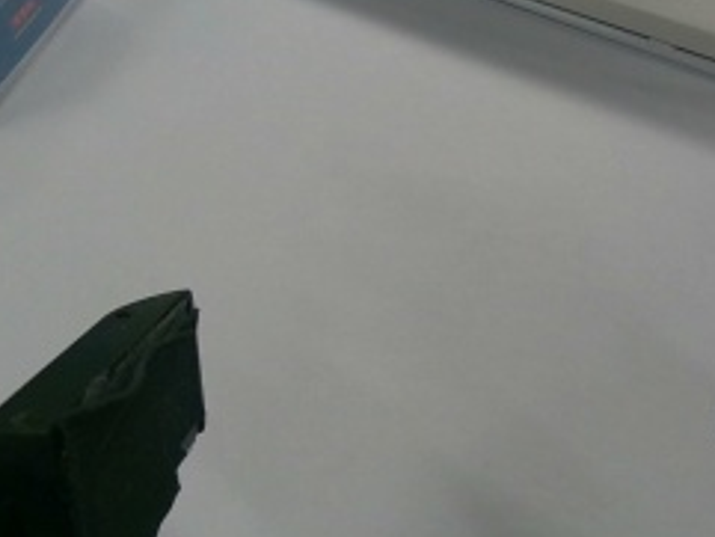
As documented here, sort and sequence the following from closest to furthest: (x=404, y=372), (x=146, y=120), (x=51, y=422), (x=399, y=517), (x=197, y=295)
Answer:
(x=51, y=422) → (x=399, y=517) → (x=404, y=372) → (x=197, y=295) → (x=146, y=120)

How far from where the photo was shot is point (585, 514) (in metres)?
0.146

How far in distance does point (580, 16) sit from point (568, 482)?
0.598 ft

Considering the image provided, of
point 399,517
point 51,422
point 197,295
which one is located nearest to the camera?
point 51,422

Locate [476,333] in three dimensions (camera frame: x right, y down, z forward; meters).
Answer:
(0.033, 0.018, 0.178)

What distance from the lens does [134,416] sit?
74mm

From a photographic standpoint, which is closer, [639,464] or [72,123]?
[639,464]

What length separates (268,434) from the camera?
168 mm

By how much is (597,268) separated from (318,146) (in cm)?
10.4

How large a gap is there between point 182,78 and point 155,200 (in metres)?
0.064

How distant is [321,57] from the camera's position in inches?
10.18

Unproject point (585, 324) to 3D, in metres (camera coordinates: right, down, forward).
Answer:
(0.064, 0.016, 0.176)

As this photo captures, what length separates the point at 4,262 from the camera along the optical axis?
212mm

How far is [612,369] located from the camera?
0.547ft

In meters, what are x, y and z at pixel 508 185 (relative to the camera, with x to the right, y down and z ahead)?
(0.050, -0.027, 0.209)

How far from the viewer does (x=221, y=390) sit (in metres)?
0.177

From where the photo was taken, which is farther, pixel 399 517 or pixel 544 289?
pixel 544 289

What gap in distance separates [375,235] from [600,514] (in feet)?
0.336

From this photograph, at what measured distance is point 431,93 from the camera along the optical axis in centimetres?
23.9

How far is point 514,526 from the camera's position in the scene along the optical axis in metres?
0.147

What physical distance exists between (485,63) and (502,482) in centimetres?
16.1

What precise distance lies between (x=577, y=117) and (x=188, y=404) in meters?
0.184

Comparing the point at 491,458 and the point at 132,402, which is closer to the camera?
the point at 132,402
